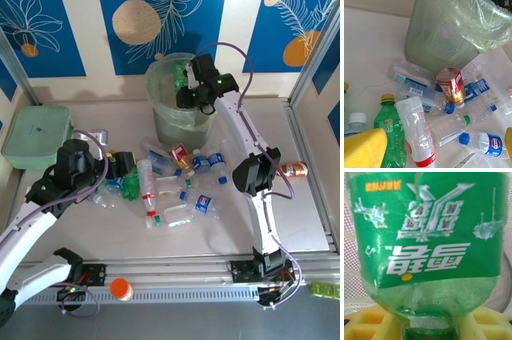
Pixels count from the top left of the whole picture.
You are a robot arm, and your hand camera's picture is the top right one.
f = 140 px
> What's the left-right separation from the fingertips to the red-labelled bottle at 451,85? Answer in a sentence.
The lateral move that lines the hand up with the red-labelled bottle at 451,85 is 2 cm right.
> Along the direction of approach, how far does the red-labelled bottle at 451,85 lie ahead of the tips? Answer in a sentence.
For the fingertips to be even with the red-labelled bottle at 451,85, the arm must advance 24 cm.
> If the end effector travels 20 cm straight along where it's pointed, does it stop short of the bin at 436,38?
yes
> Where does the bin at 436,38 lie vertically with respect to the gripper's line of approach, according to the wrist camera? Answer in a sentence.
Viewed through the wrist-mounted camera, the bin at 436,38 is displaced vertically from the gripper's boresight by 3 cm up.
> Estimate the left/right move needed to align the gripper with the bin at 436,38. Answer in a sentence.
The arm's lateral step to align the jaws with the bin at 436,38 is 2 cm left.
